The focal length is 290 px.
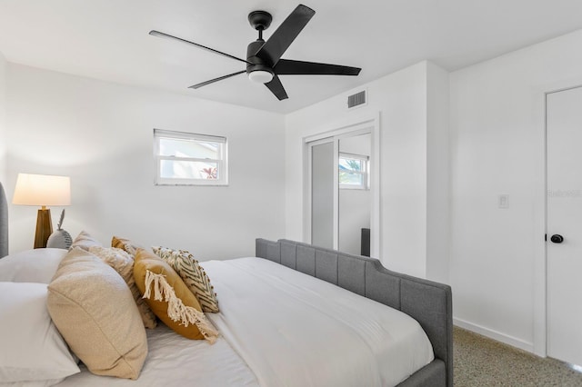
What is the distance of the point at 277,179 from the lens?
4363 mm

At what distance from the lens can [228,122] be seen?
390cm

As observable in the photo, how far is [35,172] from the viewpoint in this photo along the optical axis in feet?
9.14

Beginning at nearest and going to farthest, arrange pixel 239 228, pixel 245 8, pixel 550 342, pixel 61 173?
pixel 245 8, pixel 550 342, pixel 61 173, pixel 239 228

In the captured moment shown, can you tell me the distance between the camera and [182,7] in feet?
6.32

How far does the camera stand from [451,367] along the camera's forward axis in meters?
1.50

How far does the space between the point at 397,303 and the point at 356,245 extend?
1.90 m

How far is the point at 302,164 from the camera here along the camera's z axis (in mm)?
4156

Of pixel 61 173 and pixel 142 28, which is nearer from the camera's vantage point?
pixel 142 28

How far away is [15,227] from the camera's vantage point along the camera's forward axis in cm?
272

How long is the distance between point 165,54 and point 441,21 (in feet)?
7.33

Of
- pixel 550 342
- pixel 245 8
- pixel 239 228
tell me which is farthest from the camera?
pixel 239 228

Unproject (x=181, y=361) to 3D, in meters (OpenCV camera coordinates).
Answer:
(-0.42, 0.65, 1.12)

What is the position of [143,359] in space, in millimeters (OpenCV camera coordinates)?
(-542, 609, 1064)

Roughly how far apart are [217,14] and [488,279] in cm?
314

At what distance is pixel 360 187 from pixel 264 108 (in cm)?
178

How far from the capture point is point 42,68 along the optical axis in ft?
9.23

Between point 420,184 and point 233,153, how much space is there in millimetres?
2376

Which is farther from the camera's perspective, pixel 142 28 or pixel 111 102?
pixel 111 102

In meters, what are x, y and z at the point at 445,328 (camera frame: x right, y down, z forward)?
(0.78, 0.69, 1.48)

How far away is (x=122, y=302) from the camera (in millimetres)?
1100

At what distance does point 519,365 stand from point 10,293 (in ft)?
10.1
